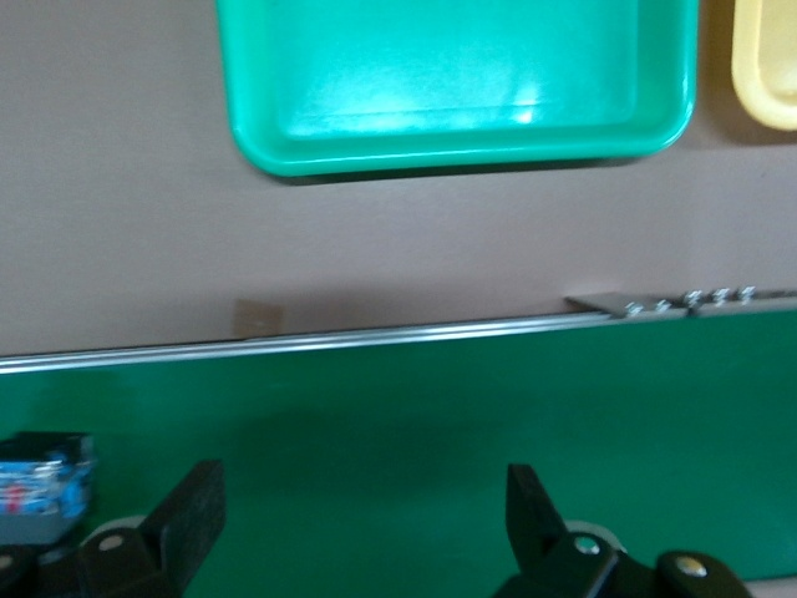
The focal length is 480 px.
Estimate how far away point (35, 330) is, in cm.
28.4
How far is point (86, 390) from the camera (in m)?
0.220
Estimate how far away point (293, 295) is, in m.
0.291
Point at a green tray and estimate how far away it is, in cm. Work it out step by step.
Location: (344, 86)
Edge pixels: (227, 87), (694, 87)
Size in the image = 694 − 227 = 467 px
Physical size ≈ 25.1 cm
Distance = focal length × physical size / size in the image = 480 × 25.1 / 467 = 25.8 cm
